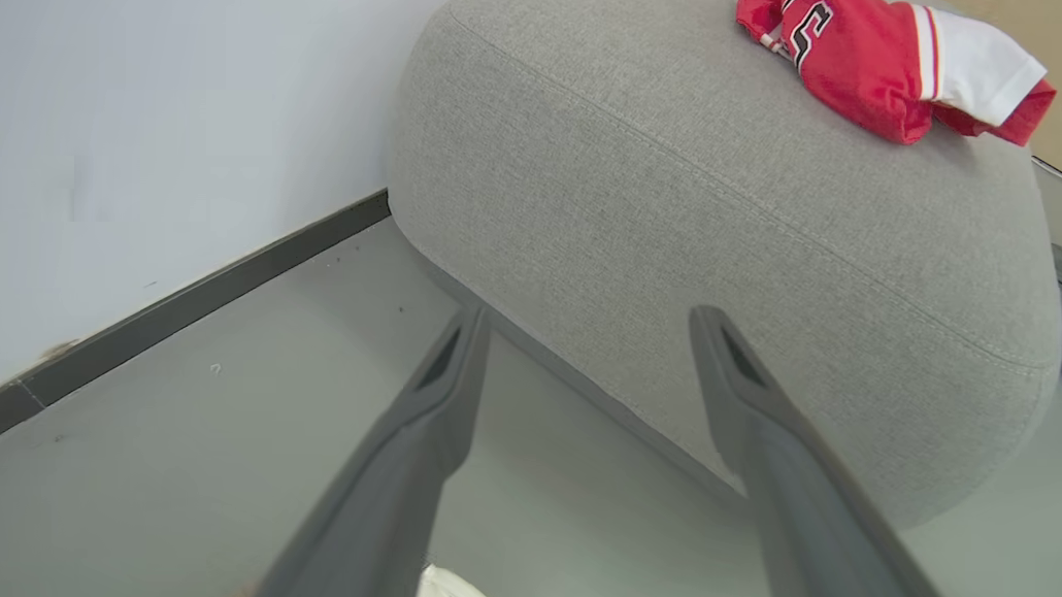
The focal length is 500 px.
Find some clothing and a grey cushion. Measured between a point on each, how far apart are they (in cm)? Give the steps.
Clothing: at (902, 63), depth ≈ 34.3 cm
Grey cushion: at (631, 181), depth ≈ 33.9 cm
Offset in the image plane ≈ 20.8 cm
Depth offset = 34.3 − 33.9 = 0.4 cm
Total distance = √(offset in the image plane² + depth offset²) = √(20.8² + 0.4²) = 20.8 cm
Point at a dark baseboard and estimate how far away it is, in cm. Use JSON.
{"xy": [196, 302], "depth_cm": 49.7}
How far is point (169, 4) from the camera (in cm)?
32.2
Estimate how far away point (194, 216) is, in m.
0.442
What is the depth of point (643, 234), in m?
0.344
